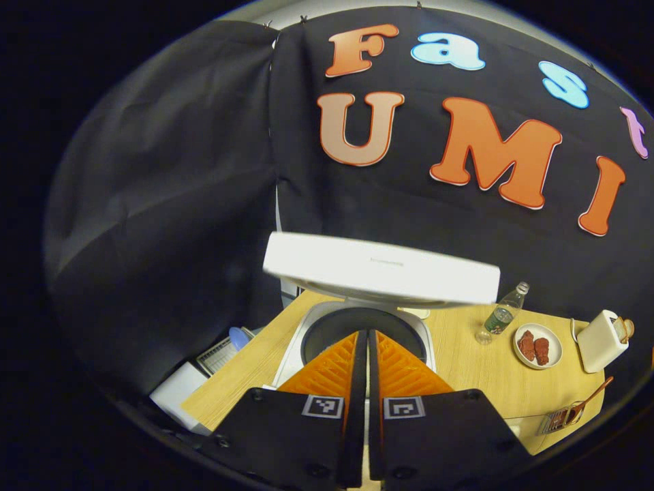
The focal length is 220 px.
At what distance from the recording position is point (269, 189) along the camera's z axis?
3.183 feet

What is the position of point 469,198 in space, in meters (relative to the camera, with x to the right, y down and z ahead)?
(0.407, -0.163, 0.523)

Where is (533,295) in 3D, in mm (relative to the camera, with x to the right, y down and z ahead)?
(695, 199, 474)

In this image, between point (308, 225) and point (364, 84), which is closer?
point (364, 84)

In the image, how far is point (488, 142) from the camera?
1.349 ft

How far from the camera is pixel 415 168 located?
0.59 meters

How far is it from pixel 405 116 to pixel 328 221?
23.10 inches

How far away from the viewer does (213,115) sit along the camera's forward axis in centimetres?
57.5

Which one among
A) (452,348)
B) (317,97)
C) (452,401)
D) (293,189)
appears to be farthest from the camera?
(293,189)

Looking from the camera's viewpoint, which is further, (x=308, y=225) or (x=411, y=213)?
(x=308, y=225)

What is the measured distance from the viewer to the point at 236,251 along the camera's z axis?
0.91 m

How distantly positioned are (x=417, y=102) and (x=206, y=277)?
3.343 feet

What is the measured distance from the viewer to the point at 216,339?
3.013 ft

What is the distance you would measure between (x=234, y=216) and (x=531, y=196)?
1.04 meters

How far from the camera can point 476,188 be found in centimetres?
49.6

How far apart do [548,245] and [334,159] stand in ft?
2.74

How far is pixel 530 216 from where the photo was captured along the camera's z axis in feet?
1.36

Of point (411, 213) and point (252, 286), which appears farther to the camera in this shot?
point (252, 286)

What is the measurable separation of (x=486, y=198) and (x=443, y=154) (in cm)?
19.6

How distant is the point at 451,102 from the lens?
41.7cm

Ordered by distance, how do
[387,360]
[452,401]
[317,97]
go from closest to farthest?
[452,401] < [387,360] < [317,97]

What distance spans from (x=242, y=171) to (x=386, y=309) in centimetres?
77.9

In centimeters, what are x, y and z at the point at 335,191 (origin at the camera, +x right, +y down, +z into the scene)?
(2.9, -24.5, 85.7)
